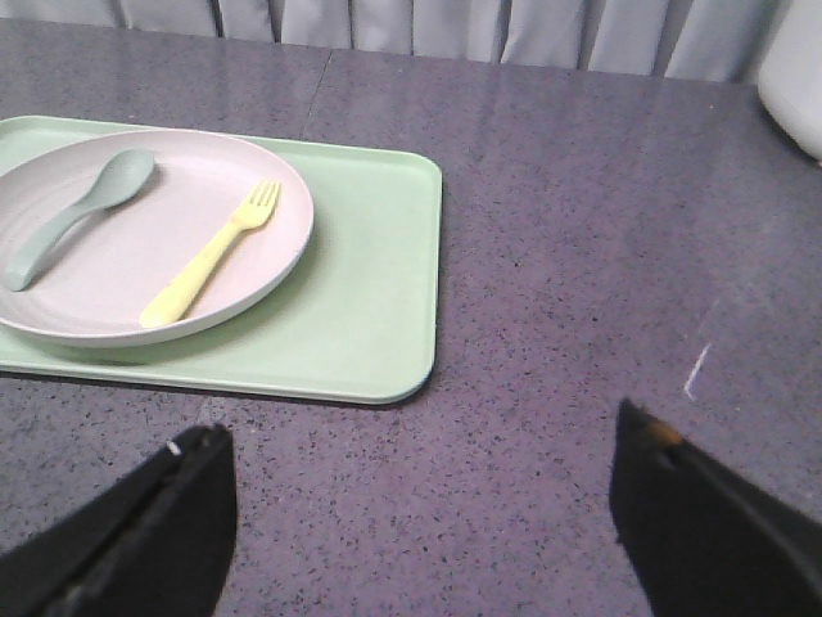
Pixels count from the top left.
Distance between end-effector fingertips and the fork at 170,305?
Approx. 315mm
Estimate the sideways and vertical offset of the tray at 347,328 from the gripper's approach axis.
Left: 42mm, then down: 89mm
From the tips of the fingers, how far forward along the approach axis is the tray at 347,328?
Approx. 265mm
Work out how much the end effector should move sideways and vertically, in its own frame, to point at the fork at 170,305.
Left: 152mm, then down: 74mm
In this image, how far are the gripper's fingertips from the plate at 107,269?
Approx. 369mm
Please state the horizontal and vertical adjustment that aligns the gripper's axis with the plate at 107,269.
Left: 204mm, then down: 62mm
